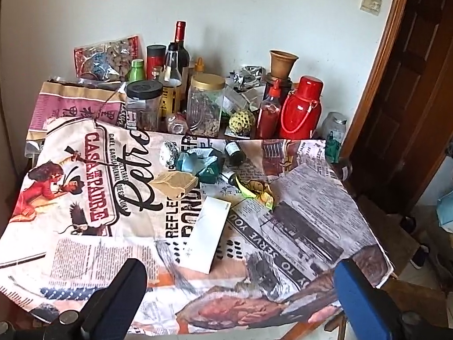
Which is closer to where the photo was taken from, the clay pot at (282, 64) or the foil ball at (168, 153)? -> The foil ball, I think.
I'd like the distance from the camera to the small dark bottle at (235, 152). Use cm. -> That's 62.5 centimeters.
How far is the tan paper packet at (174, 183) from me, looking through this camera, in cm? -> Looks like 49.7 centimeters.
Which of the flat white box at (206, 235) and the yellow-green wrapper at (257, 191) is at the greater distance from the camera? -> Farther: the yellow-green wrapper
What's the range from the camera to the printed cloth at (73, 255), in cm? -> It's about 38.9 centimeters away.
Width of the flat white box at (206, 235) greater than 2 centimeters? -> Yes.
